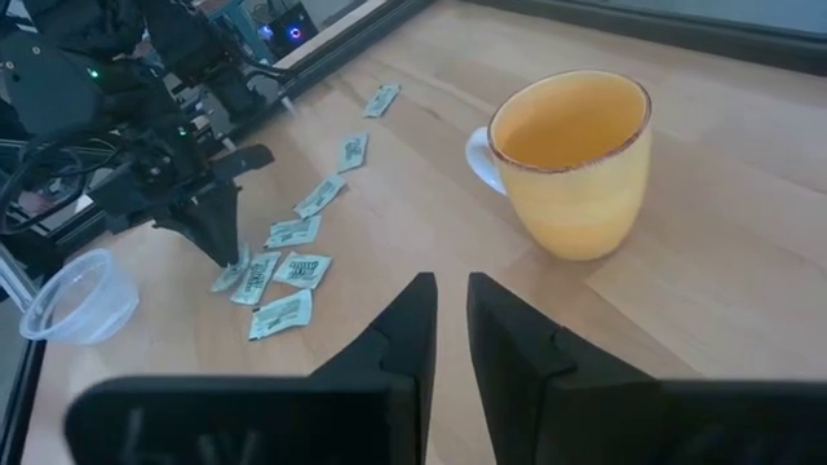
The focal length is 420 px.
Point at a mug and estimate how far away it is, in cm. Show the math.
Position in the image: (566, 134)
Edge pixels: (522, 89), (636, 216)
Size in pixels = √((636 - 522)² + (216 - 89)²) = 171 px
True size ≈ 10.5 cm
Depth = focal length · true size / size in pixels = 420 · 10.5 / 171 = 25.8 cm
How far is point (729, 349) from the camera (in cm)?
22.4
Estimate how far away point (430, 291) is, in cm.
9.2
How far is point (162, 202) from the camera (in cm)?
36.6
